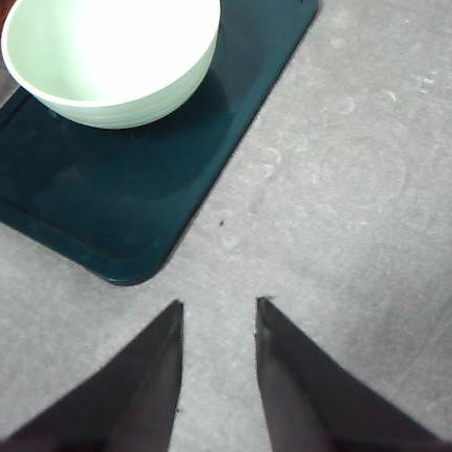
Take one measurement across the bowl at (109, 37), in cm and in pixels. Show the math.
Actual size ≈ 12.6 cm
Opposite edges: (1, 41), (216, 41)
Size in the image = 216 - 1 = 215 px
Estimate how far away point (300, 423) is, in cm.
7.9
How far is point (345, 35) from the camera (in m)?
0.342
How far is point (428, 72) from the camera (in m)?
0.321
